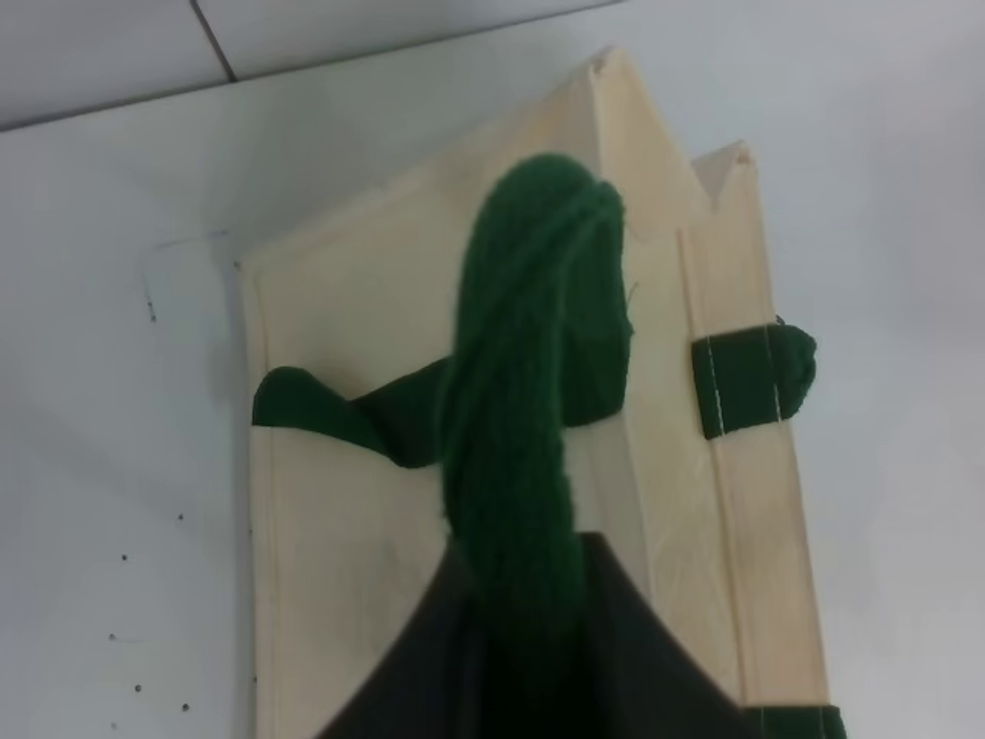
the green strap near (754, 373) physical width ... 4.4 centimetres
